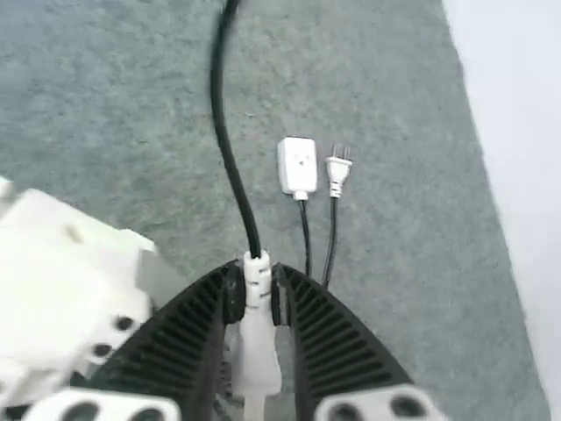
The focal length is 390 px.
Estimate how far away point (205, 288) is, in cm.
11.4
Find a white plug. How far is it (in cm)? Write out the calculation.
Pixel: (296, 151)
Opposite edges: (297, 138), (297, 199)
Apparent size = 199 - 138 = 61 px
Real size ≈ 5.7 cm
Distance = focal length · real size / apparent size = 390 · 5.7 / 61 = 36.4 cm
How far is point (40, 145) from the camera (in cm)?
29.5
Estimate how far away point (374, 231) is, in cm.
40.9
